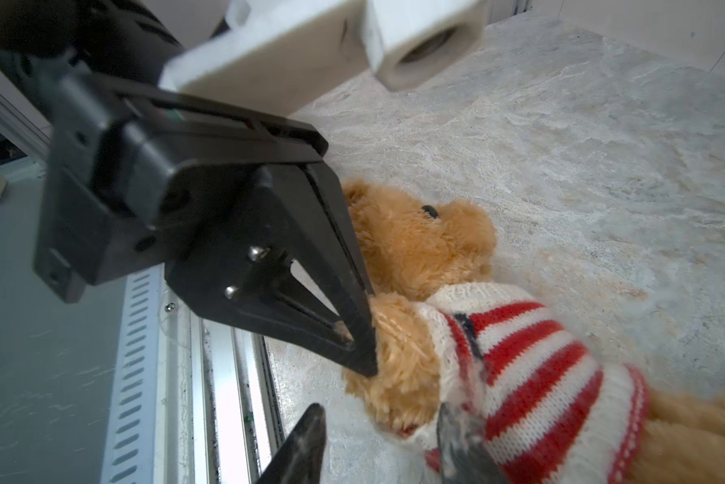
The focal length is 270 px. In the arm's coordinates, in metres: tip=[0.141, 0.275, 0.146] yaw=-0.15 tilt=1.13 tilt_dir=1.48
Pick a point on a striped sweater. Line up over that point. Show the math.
Striped sweater: pixel (561, 407)
Spot straight below the gripper: (394, 458)
Offset right in the image ≈ 0.070 m
Offset up in the image ≈ 0.005 m
Image right, in the arm's axes = (cos(yaw), sin(yaw)) = (cos(-0.15), sin(-0.15)) = (0.989, -0.149)
Image up, in the arm's axes = (-sin(yaw), cos(yaw)) = (0.149, 0.989)
Move = offset right × image right + offset up × image up = 0.070 × (0.989, -0.149) + 0.005 × (0.149, 0.989) = (0.070, -0.005) m
Goal = tip + move = (0.141, 0.275) + (0.070, -0.005) = (0.211, 0.270) m
Length of the move = √(0.070² + (-0.005)²) = 0.070 m
Lined up to begin with (within 0.02 m)? 0.070 ≥ 0.02, so no
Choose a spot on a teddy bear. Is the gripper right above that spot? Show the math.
Teddy bear: pixel (475, 348)
Spot straight below the gripper: (394, 458)
Offset right in the image ≈ 0.041 m
Offset up in the image ≈ 0.024 m
Image right, in the arm's axes = (cos(yaw), sin(yaw)) = (cos(-0.15), sin(-0.15)) = (0.989, -0.149)
Image up, in the arm's axes = (-sin(yaw), cos(yaw)) = (0.149, 0.989)
Move = offset right × image right + offset up × image up = 0.041 × (0.989, -0.149) + 0.024 × (0.149, 0.989) = (0.044, 0.018) m
Goal = tip + move = (0.141, 0.275) + (0.044, 0.018) = (0.185, 0.293) m
Length of the move = √(0.044² + 0.018²) = 0.048 m
Lined up (within 0.02 m)? 0.048 ≥ 0.02, so no
